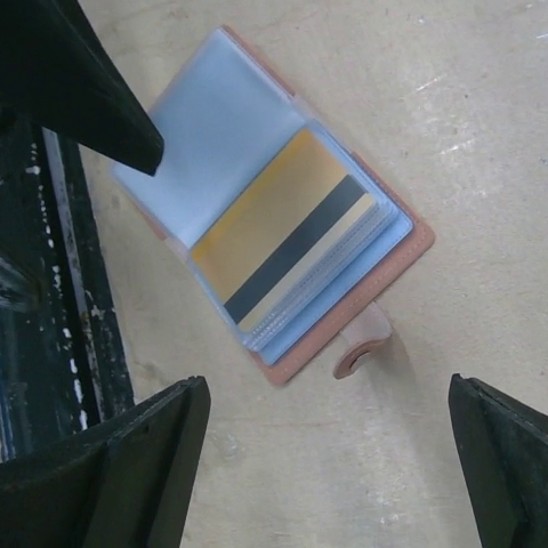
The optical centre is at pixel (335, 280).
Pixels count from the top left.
With the camera at the origin and axes x right, y down, z forward, what are the coordinates of the gold card in inches? -> (-0.6, -1.4, 8.9)
